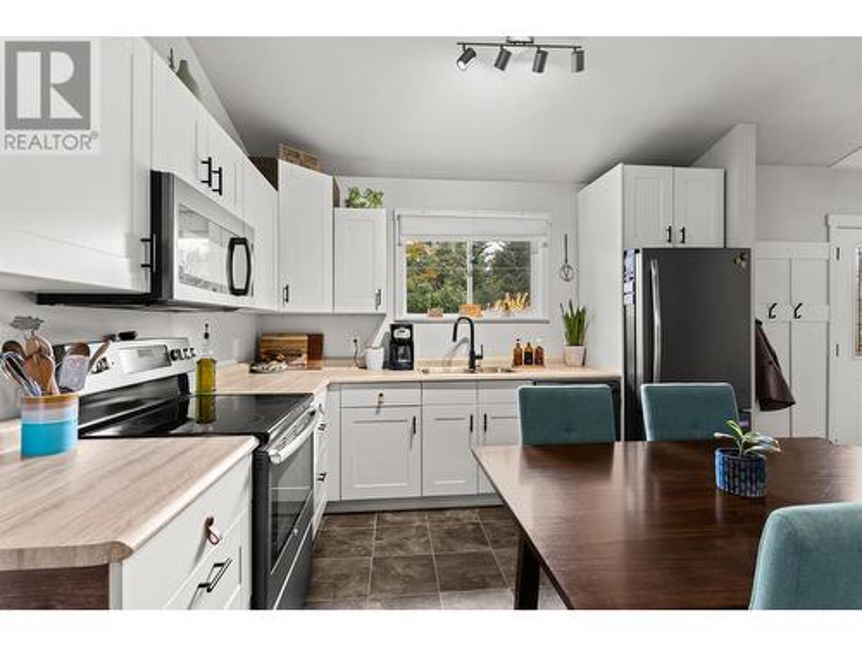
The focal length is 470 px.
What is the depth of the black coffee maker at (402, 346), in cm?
352.7
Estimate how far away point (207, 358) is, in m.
2.27
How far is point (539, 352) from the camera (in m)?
3.76
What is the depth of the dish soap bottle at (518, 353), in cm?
375.4
